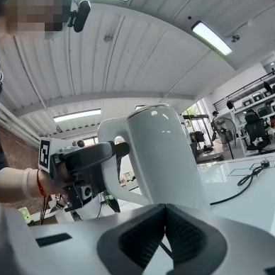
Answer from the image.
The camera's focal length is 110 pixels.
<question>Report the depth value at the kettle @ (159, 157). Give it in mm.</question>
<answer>185</answer>
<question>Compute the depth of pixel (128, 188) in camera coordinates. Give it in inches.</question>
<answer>158.8</answer>
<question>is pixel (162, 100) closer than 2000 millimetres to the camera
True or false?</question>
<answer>false</answer>
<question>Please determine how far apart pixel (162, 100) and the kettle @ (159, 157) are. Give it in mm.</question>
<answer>3824</answer>
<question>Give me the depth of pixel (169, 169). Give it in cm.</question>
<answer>17.9</answer>
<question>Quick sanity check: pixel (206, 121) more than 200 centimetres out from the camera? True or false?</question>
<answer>true</answer>
